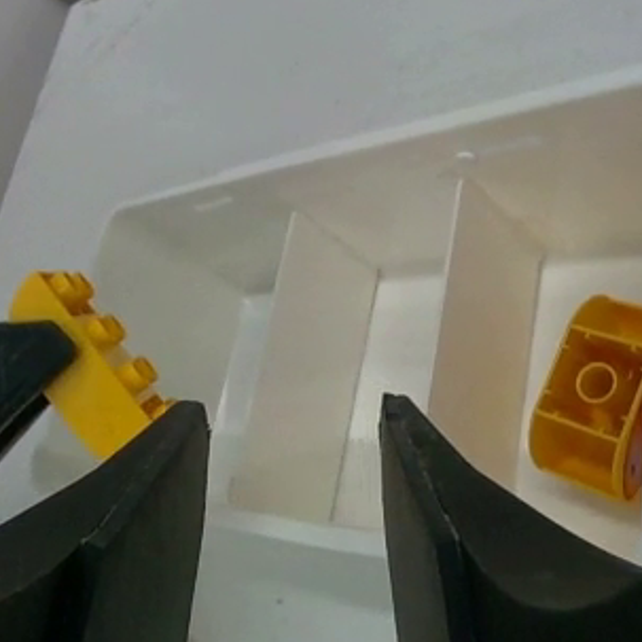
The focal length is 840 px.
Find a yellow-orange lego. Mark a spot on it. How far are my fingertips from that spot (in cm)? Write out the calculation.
Where the fingertips would meet: at (292, 417), depth ≈ 14.9 cm
Yellow-orange lego: at (587, 424), depth ≈ 25.8 cm
Forward = object depth − fingertip depth = 25.8 − 14.9 = 10.9 cm
Right of the fingertips ≈ 8.7 cm
Down from the fingertips ≈ 1.7 cm
Distance = √(forward² + right² + down²) = √(10.9² + 8.7² + 1.7²) = 14.0 cm
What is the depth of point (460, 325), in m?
0.289
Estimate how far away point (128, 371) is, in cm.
23.0
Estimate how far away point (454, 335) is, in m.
0.285
